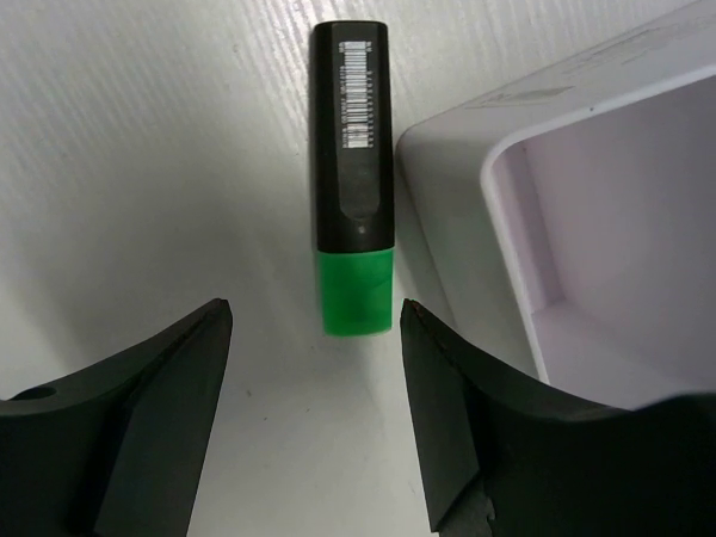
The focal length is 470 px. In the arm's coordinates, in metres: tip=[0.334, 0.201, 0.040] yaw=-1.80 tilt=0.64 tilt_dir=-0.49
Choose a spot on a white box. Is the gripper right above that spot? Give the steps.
White box: at (454, 203)
Going straight down, the gripper lands at: (304, 282)
Offset right in the picture ≈ 0.035 m
Offset up in the picture ≈ 0.036 m
Picture right, in the arm's axes = (cos(yaw), sin(yaw)) = (cos(-1.80), sin(-1.80)) = (-0.227, -0.974)
Picture up, in the arm's axes = (-sin(yaw), cos(yaw)) = (0.974, -0.227)
Move = offset right × picture right + offset up × picture up = 0.035 × (-0.227, -0.974) + 0.036 × (0.974, -0.227) = (0.027, -0.042) m
Goal = tip + move = (0.334, 0.201) + (0.027, -0.042) = (0.361, 0.159) m
Distance to move = √(0.027² + (-0.042)²) = 0.050 m
Lined up (within 0.02 m)? 0.050 ≥ 0.02, so no
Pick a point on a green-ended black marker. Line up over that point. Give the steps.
Green-ended black marker: at (355, 190)
Going straight down, the gripper lands at: (304, 282)
Offset right in the picture ≈ 0.015 m
Offset up in the picture ≈ 0.036 m
Picture right, in the arm's axes = (cos(yaw), sin(yaw)) = (cos(-1.80), sin(-1.80)) = (-0.227, -0.974)
Picture up, in the arm's axes = (-sin(yaw), cos(yaw)) = (0.974, -0.227)
Move = offset right × picture right + offset up × picture up = 0.015 × (-0.227, -0.974) + 0.036 × (0.974, -0.227) = (0.032, -0.023) m
Goal = tip + move = (0.334, 0.201) + (0.032, -0.023) = (0.366, 0.178) m
Distance to move = √(0.032² + (-0.023)²) = 0.039 m
Lined up before the move (within 0.02 m)? 0.039 ≥ 0.02, so no
